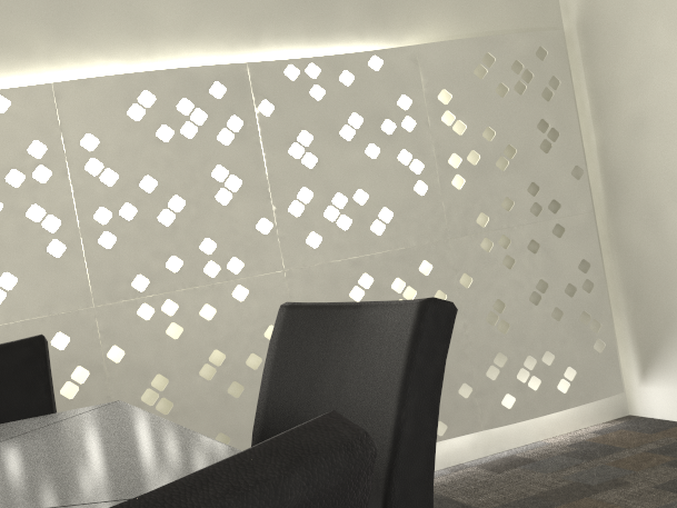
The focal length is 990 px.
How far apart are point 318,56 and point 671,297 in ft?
4.67

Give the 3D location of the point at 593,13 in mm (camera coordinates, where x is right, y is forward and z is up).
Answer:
(878, 3459, 828)

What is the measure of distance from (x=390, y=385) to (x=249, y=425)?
2051 millimetres

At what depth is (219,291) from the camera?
2.98m

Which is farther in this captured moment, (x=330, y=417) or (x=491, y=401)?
(x=491, y=401)

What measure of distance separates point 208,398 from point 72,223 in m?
0.65

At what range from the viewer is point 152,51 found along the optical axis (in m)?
2.99

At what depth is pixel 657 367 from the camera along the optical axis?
3.46m

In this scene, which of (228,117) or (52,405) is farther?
(228,117)

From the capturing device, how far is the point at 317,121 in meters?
3.13

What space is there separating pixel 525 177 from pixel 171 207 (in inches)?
48.9

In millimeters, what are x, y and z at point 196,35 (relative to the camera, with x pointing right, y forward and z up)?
(-441, 3053, 677)

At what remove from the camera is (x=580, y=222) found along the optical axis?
3517 millimetres

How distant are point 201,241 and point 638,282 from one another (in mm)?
1551

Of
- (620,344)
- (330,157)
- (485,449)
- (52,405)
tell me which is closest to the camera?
(52,405)

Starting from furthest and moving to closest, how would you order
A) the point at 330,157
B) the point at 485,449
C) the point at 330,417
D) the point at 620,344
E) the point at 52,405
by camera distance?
the point at 620,344 → the point at 485,449 → the point at 330,157 → the point at 52,405 → the point at 330,417

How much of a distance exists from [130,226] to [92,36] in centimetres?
58

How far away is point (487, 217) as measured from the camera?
11.3ft

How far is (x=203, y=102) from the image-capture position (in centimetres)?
297

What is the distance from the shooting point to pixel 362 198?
3250 mm

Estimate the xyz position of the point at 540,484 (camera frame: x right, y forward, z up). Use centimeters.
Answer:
(60, 294, -68)

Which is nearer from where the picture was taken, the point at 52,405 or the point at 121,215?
the point at 52,405

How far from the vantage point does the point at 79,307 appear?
2788 mm
